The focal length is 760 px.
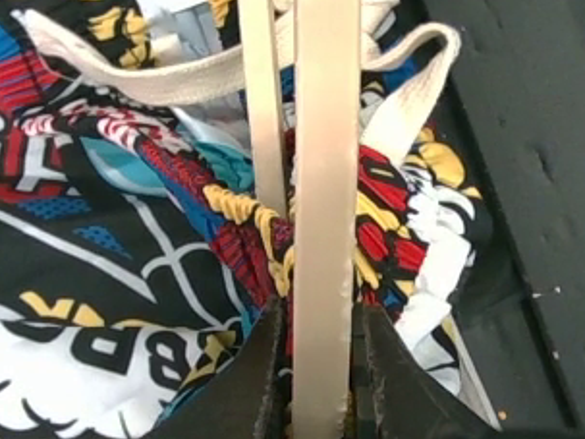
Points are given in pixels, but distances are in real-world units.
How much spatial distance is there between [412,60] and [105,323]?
0.126 metres

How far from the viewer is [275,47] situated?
16.9 cm

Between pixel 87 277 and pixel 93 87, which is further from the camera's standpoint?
pixel 87 277

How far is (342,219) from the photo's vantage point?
0.291 ft

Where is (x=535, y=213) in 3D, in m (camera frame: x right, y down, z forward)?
(0.075, -0.002, 0.230)

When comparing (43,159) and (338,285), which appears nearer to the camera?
(338,285)

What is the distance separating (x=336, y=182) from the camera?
87 millimetres

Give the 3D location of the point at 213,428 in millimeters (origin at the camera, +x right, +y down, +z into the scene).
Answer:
(-9, 24, 86)

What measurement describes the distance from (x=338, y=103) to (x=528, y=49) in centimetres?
15.0

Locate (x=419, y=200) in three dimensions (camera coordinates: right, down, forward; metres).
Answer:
(0.030, -0.005, 0.177)

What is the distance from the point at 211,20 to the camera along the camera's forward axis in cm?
21.7

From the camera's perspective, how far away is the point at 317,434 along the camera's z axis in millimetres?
99

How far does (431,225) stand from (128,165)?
0.317ft

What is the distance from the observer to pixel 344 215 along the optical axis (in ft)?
0.291

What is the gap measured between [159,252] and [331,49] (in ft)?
0.543

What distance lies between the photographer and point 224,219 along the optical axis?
0.190 m

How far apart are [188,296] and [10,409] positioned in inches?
2.77

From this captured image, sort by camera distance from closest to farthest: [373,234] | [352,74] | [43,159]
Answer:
[352,74], [373,234], [43,159]

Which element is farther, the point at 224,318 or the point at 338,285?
the point at 224,318

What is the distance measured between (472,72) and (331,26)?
0.489 ft

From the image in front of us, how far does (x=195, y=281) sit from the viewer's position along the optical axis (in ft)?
0.783

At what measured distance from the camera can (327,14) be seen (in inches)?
3.23

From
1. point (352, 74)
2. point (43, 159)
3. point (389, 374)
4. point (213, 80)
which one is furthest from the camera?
point (43, 159)
